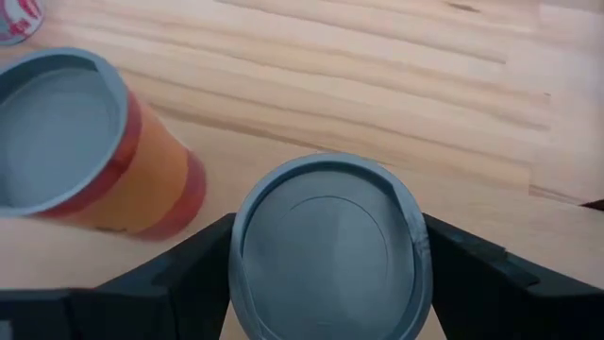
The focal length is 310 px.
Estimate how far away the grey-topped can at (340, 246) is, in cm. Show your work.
Real size ≈ 5.9 cm
Edge pixels: (231, 246), (428, 246)
Size in pixels = 428 - 231 = 197 px
Depth = focal length · real size / size in pixels = 310 · 5.9 / 197 = 9.3 cm
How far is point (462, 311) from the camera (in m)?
0.079
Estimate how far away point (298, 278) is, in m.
0.094
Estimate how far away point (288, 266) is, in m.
0.095
